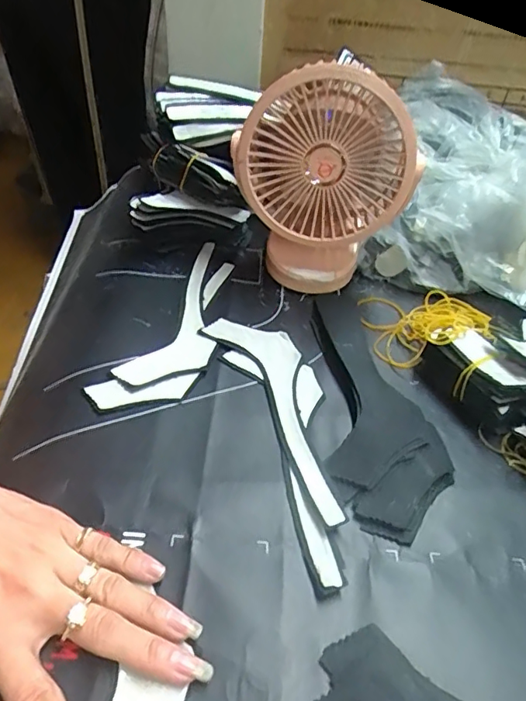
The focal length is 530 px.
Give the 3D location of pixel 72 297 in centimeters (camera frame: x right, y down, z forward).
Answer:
(-16.7, -4.7, 46.4)

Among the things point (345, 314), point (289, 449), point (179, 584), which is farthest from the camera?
point (345, 314)

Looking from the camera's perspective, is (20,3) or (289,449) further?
(20,3)

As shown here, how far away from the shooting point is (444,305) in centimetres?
43.2

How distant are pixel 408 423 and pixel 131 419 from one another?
180 millimetres

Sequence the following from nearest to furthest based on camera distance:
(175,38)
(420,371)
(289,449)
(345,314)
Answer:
(289,449) < (420,371) < (345,314) < (175,38)

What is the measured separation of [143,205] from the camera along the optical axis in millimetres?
447

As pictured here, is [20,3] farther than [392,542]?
Yes

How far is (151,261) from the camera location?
1.523 feet

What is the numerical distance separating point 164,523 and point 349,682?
0.395ft

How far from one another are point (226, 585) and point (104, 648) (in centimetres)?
6.6

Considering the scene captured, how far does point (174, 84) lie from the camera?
18.12 inches

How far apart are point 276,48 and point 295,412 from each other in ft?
1.393

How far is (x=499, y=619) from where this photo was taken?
0.269 m

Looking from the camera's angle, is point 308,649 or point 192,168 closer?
point 308,649

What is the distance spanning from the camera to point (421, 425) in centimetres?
34.1

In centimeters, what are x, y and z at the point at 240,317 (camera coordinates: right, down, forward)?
(-1.8, -2.6, 42.0)

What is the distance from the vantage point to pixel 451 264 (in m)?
0.451

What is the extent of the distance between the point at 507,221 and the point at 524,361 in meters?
0.140

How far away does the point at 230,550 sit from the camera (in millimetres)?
287

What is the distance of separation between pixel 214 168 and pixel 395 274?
179 mm

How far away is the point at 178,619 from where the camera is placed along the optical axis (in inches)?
9.83

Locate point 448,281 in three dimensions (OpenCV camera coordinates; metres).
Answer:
(0.159, -0.059, 0.452)
